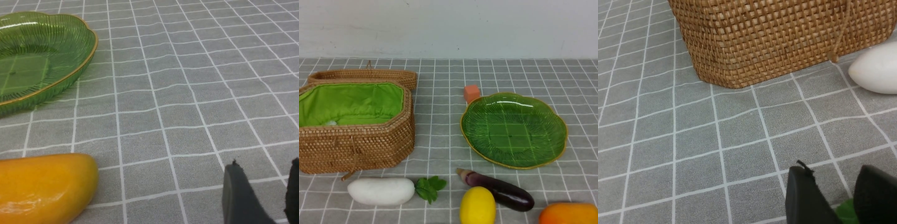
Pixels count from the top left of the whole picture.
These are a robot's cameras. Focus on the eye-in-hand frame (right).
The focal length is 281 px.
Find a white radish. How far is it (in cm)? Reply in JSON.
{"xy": [887, 69], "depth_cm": 26.7}
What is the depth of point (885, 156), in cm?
23.9
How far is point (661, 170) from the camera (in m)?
0.286
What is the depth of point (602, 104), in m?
0.388
